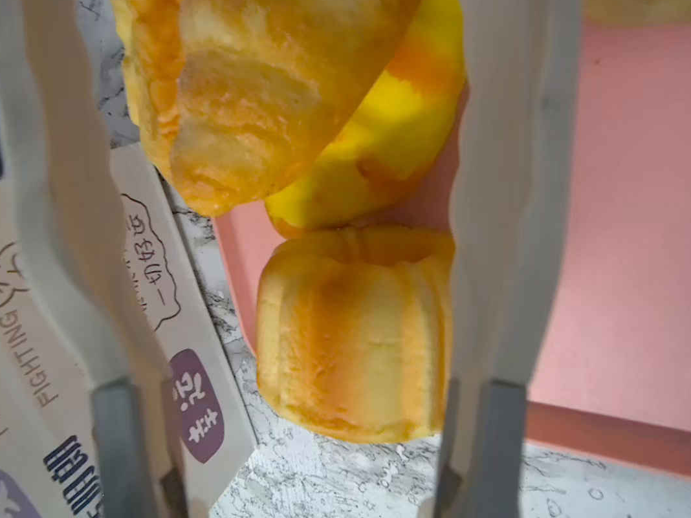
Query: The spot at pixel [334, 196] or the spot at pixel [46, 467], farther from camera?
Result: spot at pixel [46, 467]
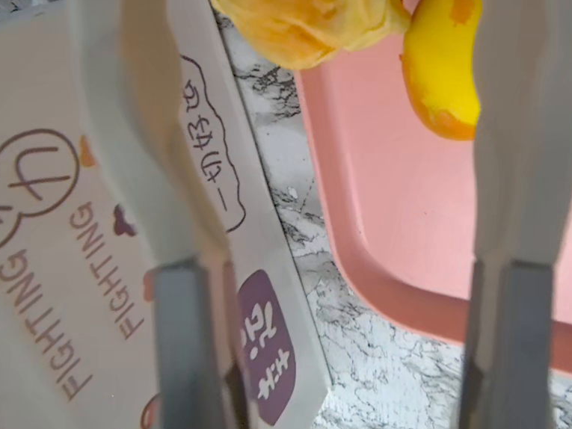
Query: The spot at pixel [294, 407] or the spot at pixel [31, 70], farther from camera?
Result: spot at pixel [294, 407]
